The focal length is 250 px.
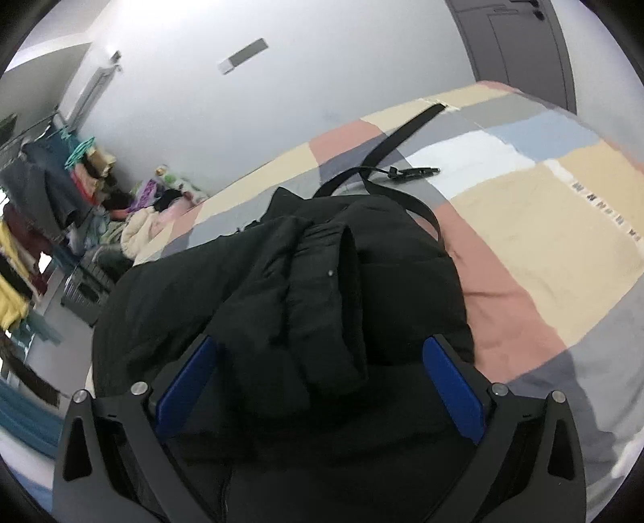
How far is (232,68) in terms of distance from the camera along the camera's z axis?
1133 millimetres

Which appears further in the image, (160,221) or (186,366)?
(160,221)

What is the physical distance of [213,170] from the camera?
1.661 m

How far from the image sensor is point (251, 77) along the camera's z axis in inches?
47.16

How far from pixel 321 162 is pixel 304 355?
0.554 meters

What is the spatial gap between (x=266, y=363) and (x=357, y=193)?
362 mm

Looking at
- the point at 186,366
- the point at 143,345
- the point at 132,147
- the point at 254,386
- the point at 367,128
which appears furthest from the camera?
the point at 132,147

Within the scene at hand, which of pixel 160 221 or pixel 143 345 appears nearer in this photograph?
pixel 143 345

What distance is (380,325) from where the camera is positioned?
0.150m

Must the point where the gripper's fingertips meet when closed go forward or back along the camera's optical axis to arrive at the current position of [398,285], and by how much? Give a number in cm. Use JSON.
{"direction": "forward", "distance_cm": 2.9}

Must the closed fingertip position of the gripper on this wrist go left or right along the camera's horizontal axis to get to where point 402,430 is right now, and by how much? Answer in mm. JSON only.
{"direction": "right", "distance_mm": 49}

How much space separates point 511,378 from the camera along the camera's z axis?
0.143 meters

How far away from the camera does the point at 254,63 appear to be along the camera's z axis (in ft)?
3.708

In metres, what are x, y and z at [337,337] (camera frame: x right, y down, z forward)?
(0.008, 0.032, 0.109)

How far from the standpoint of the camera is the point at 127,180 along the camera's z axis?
5.232 feet

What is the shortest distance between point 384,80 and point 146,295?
5.588ft

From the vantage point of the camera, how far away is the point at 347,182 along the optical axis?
452 millimetres

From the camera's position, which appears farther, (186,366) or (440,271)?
(440,271)

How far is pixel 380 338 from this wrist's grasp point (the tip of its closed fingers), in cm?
4.3

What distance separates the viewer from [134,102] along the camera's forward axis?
114.8 cm

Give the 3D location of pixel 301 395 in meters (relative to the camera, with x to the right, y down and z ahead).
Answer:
(-0.008, 0.062, 0.108)

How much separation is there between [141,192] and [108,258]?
1.896 feet

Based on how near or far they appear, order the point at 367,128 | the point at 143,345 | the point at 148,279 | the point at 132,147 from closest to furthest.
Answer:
the point at 143,345
the point at 148,279
the point at 367,128
the point at 132,147

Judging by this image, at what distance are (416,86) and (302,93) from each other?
759 millimetres

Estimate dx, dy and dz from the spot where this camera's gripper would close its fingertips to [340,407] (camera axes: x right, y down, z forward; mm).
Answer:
(12, 47, 1)

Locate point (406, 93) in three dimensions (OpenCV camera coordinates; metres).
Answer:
(0.579, -1.139, 1.275)

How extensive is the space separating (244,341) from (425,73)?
5.939 ft
